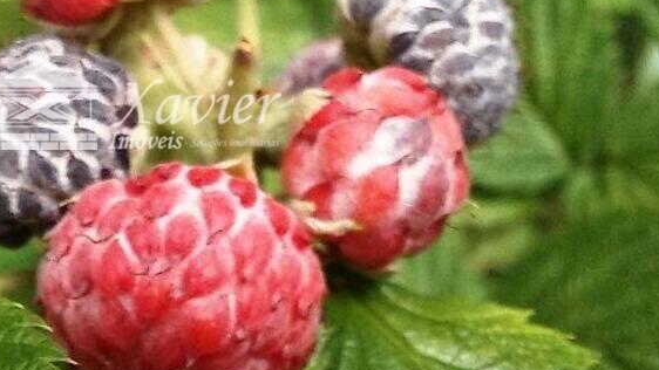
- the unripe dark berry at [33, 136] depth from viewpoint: 0.07 meters.
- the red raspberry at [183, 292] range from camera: 0.07 meters.
